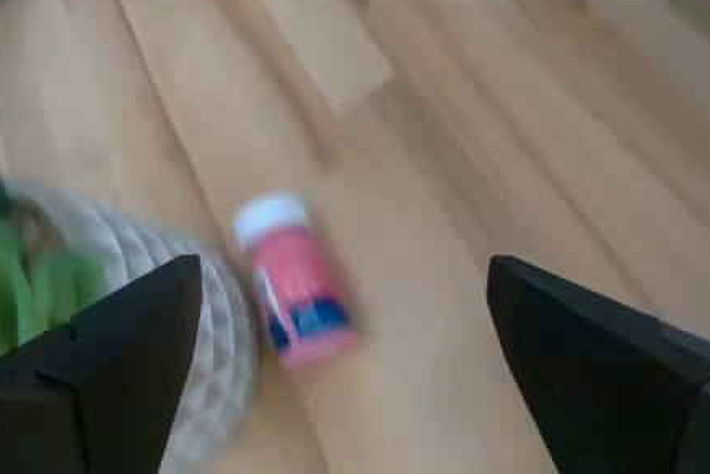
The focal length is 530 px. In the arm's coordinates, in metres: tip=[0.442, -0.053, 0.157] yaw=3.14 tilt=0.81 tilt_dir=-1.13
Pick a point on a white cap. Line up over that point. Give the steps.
White cap: at (269, 217)
Spot straight below the gripper: (465, 334)
Offset right in the image ≈ -0.081 m
Offset up in the image ≈ 0.055 m
Image right, in the arm's axes = (cos(yaw), sin(yaw)) = (cos(3.14), sin(3.14)) = (-1.000, 0.002)
Image up, in the arm's axes = (-sin(yaw), cos(yaw)) = (-0.002, -1.000)
Move = offset right * image right + offset up * image up = -0.081 * (-1.000, 0.002) + 0.055 * (-0.002, -1.000) = (0.081, -0.055) m
New position = tip + move = (0.442, -0.053) + (0.081, -0.055) = (0.523, -0.108) m
Distance to move = sqrt(0.081^2 + (-0.055)^2) = 0.098 m
Already lined up (within 0.02 m)? 0.098 >= 0.02, so no
